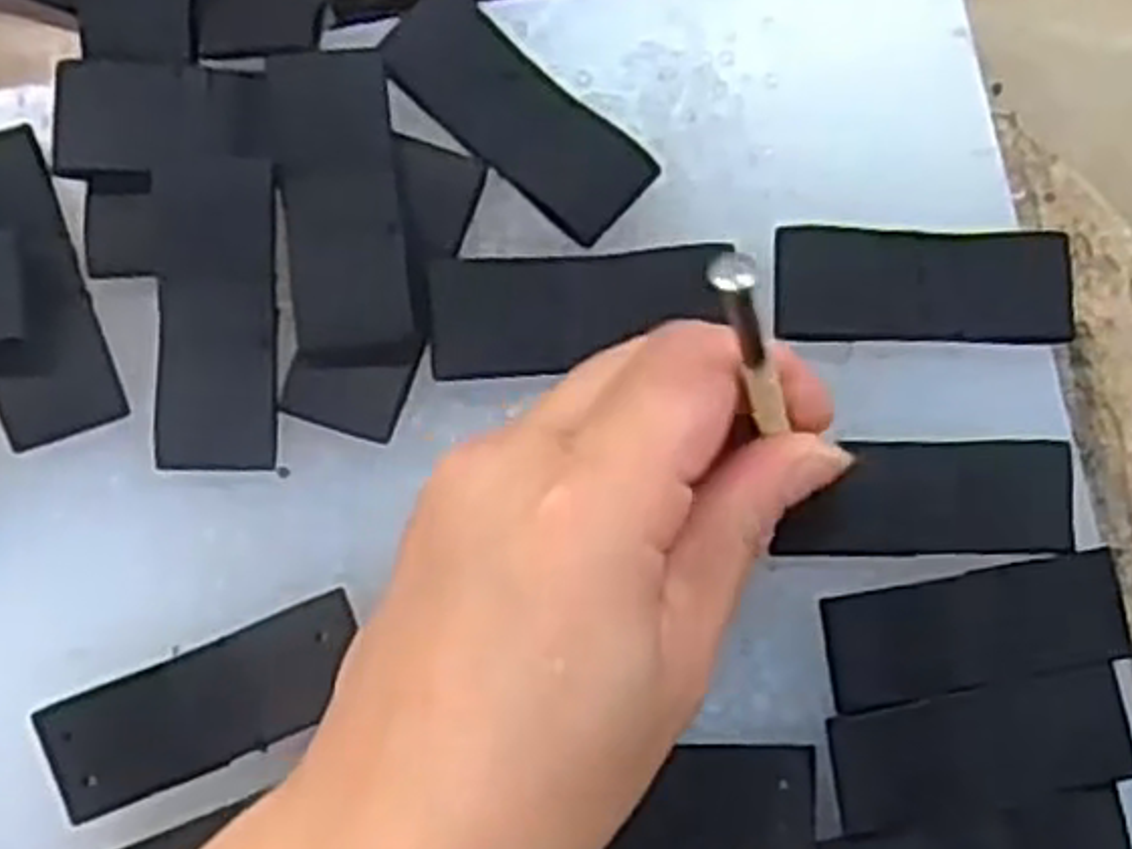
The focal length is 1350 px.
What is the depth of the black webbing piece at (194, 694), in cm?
28.4
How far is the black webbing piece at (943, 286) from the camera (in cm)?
30.6
